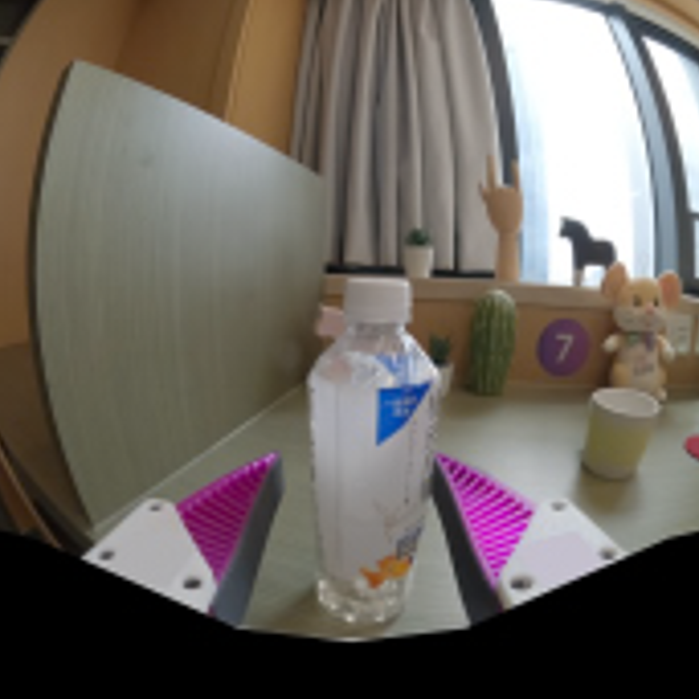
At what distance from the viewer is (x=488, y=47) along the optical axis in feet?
2.90

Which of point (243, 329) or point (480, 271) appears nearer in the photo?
point (243, 329)

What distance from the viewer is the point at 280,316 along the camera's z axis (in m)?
0.57

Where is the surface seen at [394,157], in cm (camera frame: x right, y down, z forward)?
(12.6, -53.3, 89.1)

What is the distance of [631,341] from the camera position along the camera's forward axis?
502 millimetres

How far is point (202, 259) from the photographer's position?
37.0 cm

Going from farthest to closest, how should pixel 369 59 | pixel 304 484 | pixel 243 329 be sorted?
pixel 369 59
pixel 243 329
pixel 304 484

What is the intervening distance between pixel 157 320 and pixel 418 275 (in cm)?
51.4

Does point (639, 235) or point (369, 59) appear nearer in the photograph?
point (369, 59)

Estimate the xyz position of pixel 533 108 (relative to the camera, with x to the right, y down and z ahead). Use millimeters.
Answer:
(710, -903, 993)

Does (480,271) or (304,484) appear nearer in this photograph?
(304,484)

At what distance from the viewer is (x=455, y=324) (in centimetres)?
67.6

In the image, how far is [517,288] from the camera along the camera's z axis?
623mm

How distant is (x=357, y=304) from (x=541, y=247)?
1.24 meters

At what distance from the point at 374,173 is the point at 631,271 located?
42.04 inches

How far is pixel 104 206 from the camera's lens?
8.95 inches

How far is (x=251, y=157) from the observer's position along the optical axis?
1.386 ft

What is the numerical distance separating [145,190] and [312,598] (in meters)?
0.37

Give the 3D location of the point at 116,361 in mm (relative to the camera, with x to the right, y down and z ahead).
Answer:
(-207, 15, 269)

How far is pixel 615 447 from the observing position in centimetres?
30.0

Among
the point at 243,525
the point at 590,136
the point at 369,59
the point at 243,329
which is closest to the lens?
the point at 243,525

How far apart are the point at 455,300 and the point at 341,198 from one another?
48.3 cm

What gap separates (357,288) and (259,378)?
403 mm
